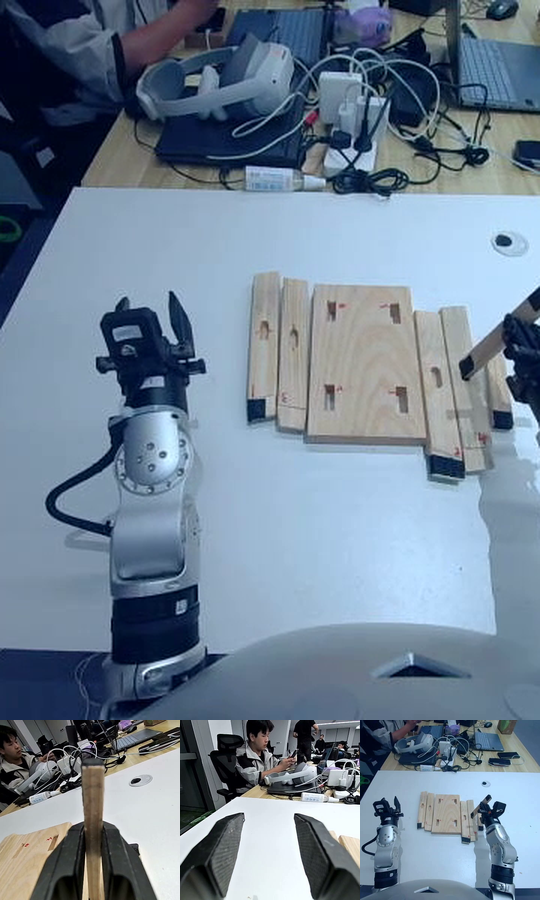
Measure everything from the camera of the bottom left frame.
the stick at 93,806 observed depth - 7.2 centimeters
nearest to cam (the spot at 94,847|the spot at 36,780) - the spot at 94,847
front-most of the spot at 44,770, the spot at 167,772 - the spot at 167,772
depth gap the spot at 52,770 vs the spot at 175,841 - 49.2 centimeters
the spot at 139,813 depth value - 21.7 centimeters
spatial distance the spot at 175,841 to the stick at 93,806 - 14.5 centimeters
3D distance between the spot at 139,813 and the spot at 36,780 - 60.3 centimeters
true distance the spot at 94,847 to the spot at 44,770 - 63.1 centimeters
